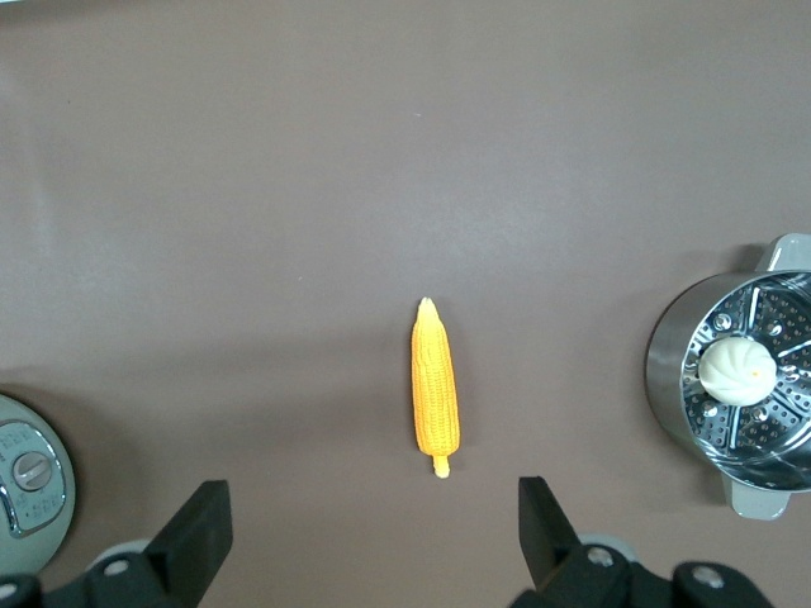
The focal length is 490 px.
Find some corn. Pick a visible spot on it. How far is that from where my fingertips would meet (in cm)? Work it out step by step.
Where the fingertips would meet: at (376, 484), depth ≈ 16.4 cm
Corn: at (432, 367), depth ≈ 54.6 cm
Forward = object depth - fingertip depth = 54.6 - 16.4 = 38.2 cm
Right of the fingertips ≈ 3.8 cm
Down from the fingertips ≈ 0.9 cm
Distance = √(forward² + right² + down²) = √(38.2² + 3.8² + 0.9²) = 38.4 cm
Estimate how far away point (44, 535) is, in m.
0.515
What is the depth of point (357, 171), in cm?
56.8
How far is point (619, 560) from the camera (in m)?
0.102
